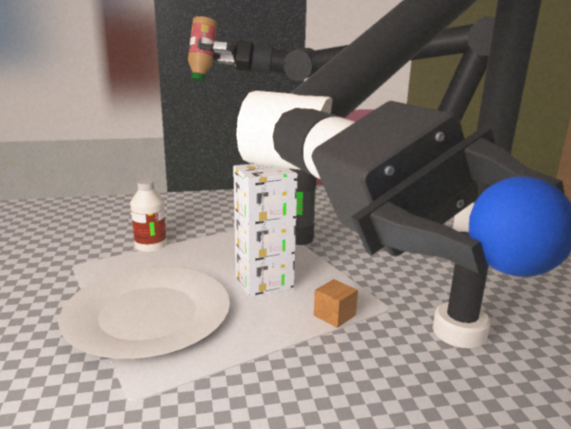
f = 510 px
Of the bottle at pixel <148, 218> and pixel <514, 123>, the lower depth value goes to pixel <514, 123>.
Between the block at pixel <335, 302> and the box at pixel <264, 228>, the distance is 6 inches.
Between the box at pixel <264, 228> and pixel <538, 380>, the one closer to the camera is pixel <538, 380>.
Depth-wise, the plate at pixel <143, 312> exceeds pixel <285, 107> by 16 inches.
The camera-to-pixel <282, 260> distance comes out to 33 inches.
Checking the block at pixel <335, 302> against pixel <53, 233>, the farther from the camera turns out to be pixel <53, 233>.
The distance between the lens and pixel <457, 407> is 25 inches.
